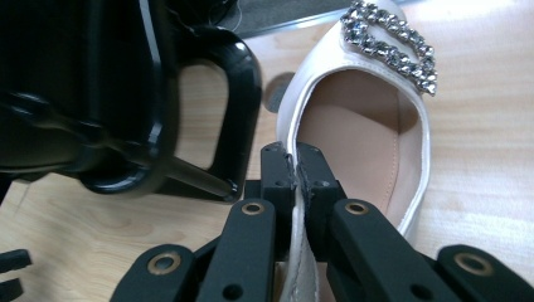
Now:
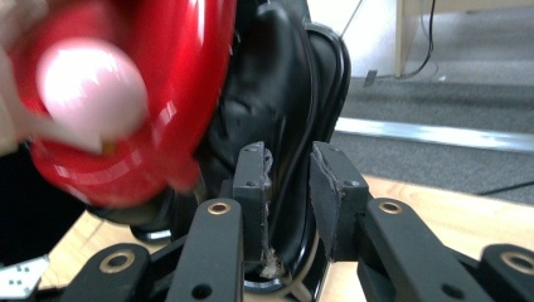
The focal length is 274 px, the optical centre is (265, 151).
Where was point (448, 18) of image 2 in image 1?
out of view
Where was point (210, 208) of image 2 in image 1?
on the gripper
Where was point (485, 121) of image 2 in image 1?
out of view
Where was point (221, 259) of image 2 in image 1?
on the gripper
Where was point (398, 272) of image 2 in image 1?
on the gripper
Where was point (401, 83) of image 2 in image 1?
out of view
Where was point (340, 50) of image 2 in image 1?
out of view
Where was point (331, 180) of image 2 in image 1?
on the gripper
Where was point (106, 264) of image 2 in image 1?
on the gripper
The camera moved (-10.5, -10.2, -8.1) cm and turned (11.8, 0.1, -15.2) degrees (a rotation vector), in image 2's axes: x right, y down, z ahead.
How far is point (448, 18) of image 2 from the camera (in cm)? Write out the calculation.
In image 1: out of view, so can't triangulate
Estimated depth ≈ 164.7 cm
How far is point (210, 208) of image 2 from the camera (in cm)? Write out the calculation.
In image 1: it moves with the camera, so can't triangulate
Estimated depth ≈ 7.4 cm
